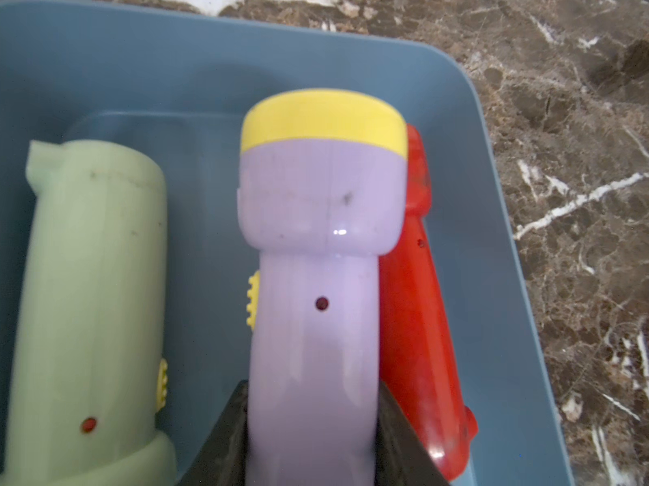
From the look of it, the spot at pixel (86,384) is 7 cm from the camera.
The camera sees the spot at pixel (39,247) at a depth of 7 cm.
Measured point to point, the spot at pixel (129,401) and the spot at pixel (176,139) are 10 cm apart.
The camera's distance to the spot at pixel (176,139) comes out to 12 cm.
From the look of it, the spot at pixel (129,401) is 7 cm from the camera.
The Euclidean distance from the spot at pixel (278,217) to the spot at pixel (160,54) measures 8 cm.
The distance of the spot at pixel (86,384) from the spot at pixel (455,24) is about 27 cm.
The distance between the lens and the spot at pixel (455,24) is 20 cm.
